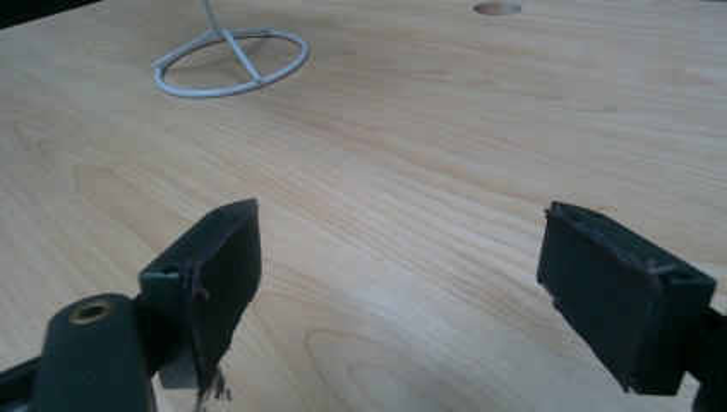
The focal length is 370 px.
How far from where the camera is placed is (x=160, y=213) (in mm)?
200

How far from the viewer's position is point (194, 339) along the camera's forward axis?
2.59 inches

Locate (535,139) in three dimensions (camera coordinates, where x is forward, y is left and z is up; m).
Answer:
(0.221, -0.104, 0.040)

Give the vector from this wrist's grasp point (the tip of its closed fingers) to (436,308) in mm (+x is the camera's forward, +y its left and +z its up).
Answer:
(34, -20, -32)

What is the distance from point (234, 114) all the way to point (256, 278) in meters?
0.21

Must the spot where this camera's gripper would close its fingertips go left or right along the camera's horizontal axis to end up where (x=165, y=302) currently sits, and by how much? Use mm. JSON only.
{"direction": "left", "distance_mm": 43}

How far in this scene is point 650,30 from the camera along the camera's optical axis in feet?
1.05

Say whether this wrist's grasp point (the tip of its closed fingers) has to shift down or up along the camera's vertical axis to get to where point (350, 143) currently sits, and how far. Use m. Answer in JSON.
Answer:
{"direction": "up", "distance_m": 0.048}

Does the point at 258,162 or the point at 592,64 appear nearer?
the point at 258,162

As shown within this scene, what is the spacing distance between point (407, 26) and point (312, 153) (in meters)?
0.22

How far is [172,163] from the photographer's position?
232mm

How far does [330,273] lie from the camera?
0.533ft

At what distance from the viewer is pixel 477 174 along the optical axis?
0.20m

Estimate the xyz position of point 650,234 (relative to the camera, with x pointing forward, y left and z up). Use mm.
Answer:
(164, -128, -12)

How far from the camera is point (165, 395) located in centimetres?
11.4

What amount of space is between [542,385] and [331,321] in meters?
0.08

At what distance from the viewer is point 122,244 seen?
18.5 centimetres

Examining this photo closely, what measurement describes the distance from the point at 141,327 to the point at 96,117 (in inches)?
11.55

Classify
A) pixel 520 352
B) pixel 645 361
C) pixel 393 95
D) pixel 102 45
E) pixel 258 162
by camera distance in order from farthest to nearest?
pixel 102 45
pixel 393 95
pixel 258 162
pixel 520 352
pixel 645 361

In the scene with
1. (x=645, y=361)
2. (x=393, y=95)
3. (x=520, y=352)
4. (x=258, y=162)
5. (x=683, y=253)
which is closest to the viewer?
(x=645, y=361)

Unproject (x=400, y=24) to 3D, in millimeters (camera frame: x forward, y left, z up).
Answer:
(380, -39, 186)

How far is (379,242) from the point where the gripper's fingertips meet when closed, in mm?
61

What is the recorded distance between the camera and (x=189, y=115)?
27.6 centimetres

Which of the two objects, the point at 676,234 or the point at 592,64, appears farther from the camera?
the point at 592,64

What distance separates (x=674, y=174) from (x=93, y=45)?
538 mm

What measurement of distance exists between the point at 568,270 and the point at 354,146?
0.16 meters

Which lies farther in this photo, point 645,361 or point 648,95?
point 648,95
